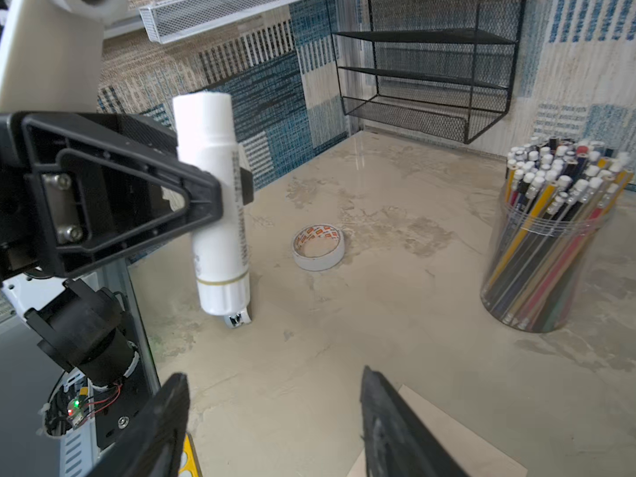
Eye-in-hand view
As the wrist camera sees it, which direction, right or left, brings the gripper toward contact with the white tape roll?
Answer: Right
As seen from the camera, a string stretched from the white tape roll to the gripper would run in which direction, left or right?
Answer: Left
